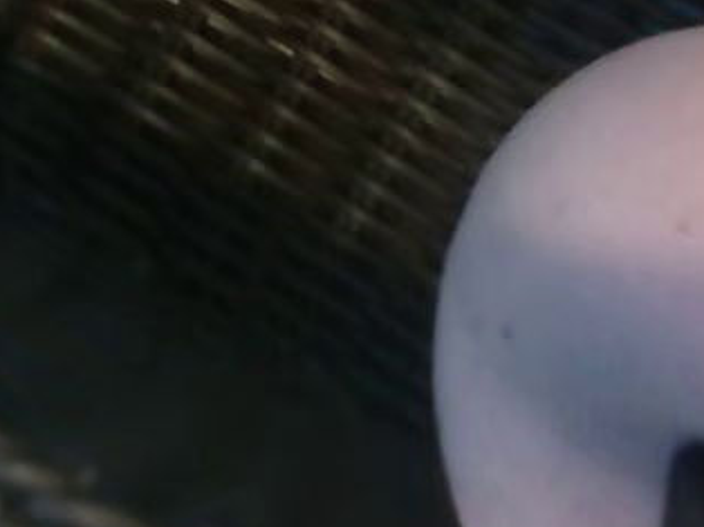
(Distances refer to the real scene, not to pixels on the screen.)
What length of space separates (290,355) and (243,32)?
0.075 metres

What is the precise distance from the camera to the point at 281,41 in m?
0.263

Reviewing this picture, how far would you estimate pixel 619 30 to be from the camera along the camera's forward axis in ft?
0.839

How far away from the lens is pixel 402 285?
256mm

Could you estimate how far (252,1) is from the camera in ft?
0.866

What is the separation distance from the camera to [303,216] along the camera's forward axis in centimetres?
26.0

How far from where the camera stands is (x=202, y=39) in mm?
264

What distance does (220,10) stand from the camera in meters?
0.264

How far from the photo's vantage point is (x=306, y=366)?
0.845ft

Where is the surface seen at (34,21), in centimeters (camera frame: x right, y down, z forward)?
(-7.6, -5.8, 26.7)

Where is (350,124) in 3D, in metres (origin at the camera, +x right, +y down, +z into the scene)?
(0.000, -0.032, 0.260)

